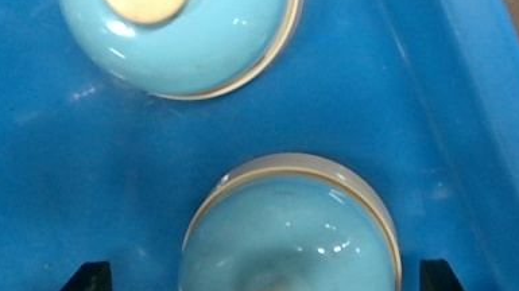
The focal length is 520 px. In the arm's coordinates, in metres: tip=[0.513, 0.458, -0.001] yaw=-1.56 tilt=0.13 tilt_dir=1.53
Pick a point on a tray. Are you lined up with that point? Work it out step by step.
Tray: at (19, 166)
Spot straight below the gripper: (265, 270)
Error right in the picture ≈ -0.080 m
Error up in the picture ≈ 0.033 m
Picture right, in the arm's axes = (cos(yaw), sin(yaw)) = (cos(-1.56), sin(-1.56)) = (0.011, -1.000)
Picture up, in the arm's axes = (-sin(yaw), cos(yaw)) = (1.000, 0.011)
Move = error right × picture right + error up × picture up = -0.080 × (0.011, -1.000) + 0.033 × (1.000, 0.011) = (0.032, 0.080) m
Target = tip + move = (0.513, 0.458) + (0.032, 0.080) = (0.545, 0.538) m
Length of the move = √(0.032² + 0.080²) = 0.086 m
Lined up (within 0.02 m)? 0.086 ≥ 0.02, so no
